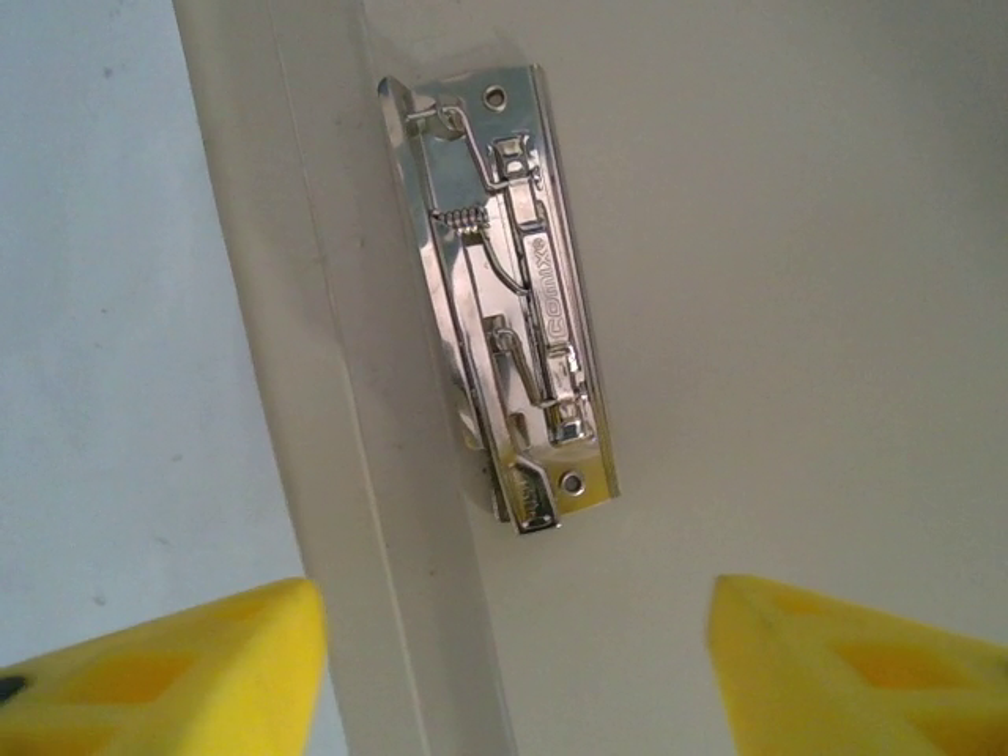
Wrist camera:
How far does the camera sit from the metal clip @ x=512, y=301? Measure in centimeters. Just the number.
13.9
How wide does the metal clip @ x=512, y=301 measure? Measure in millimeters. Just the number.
34
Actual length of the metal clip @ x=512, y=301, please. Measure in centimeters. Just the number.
10.2
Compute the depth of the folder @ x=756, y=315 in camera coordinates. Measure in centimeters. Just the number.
14.8
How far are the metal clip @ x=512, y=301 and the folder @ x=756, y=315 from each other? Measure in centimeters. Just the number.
5.9
